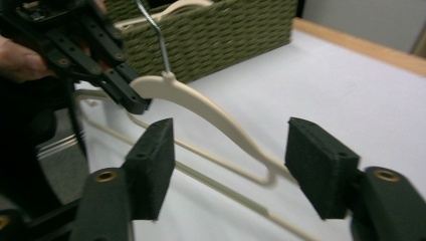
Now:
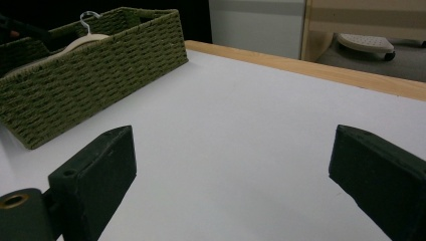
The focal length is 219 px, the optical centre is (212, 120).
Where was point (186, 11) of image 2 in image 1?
out of view
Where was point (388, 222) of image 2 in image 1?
on the gripper
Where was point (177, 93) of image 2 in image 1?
[276, 80]
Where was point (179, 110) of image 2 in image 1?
[278, 102]
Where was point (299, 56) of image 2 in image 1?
[409, 54]
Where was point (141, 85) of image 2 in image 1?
[235, 62]
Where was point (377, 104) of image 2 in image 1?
out of view
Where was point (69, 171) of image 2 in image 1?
on the gripper
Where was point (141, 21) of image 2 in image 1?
out of view
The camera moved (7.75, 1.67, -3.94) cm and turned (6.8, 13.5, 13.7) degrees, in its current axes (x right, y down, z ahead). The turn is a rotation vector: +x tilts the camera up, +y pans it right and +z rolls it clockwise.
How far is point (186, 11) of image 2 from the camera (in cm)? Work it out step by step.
Same point in image 1: out of view, so can't triangulate
Estimated depth ~ 144.0 cm
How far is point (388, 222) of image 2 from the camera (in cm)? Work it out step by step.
Same point in image 1: it moves with the camera, so can't triangulate
Estimated depth ~ 7.1 cm
